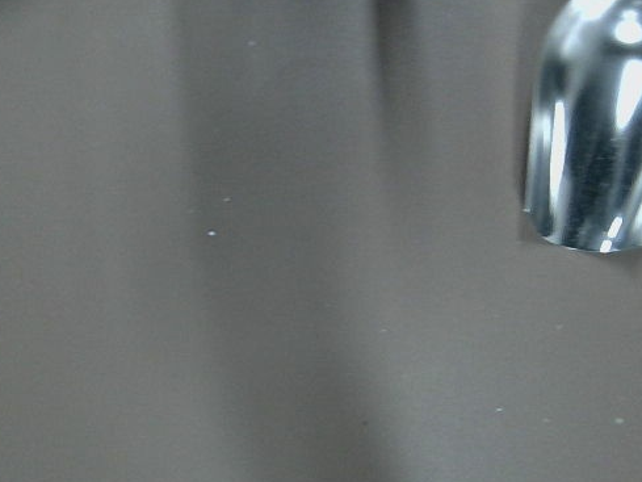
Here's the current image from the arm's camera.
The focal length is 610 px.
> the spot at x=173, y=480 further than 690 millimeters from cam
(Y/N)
N
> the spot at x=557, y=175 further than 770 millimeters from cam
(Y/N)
N
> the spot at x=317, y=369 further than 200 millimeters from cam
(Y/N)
Y
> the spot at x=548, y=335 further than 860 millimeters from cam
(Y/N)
N
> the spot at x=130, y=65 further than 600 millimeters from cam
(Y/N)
N
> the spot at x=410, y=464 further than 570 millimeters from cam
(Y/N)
N
